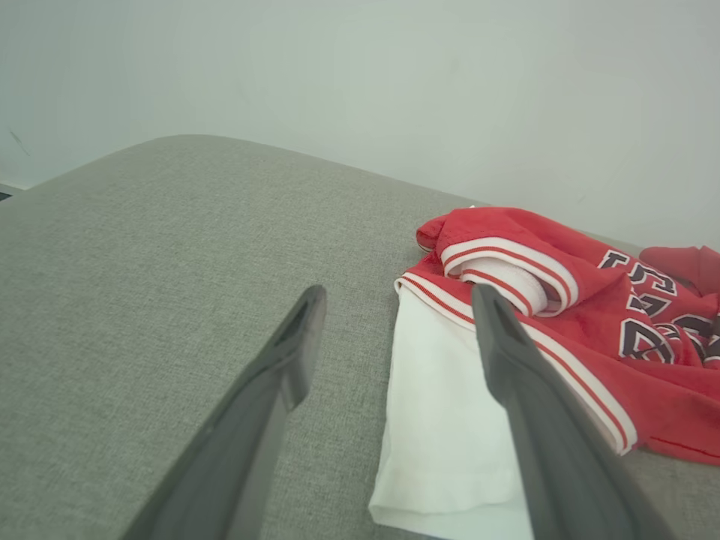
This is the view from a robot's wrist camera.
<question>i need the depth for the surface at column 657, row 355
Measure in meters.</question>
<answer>Roughly 0.197 meters from the viewpoint.</answer>
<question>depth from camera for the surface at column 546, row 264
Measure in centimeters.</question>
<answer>Its depth is about 21.9 centimeters.</answer>
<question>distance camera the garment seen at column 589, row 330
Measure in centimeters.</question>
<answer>21.5 centimeters, roughly.</answer>
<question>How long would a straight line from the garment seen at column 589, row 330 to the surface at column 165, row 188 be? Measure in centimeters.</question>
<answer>Roughly 35.4 centimeters.</answer>
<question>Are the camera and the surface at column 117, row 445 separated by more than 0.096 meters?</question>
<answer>yes</answer>
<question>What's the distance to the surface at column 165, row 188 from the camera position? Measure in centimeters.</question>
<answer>I'd estimate 33.8 centimeters.</answer>
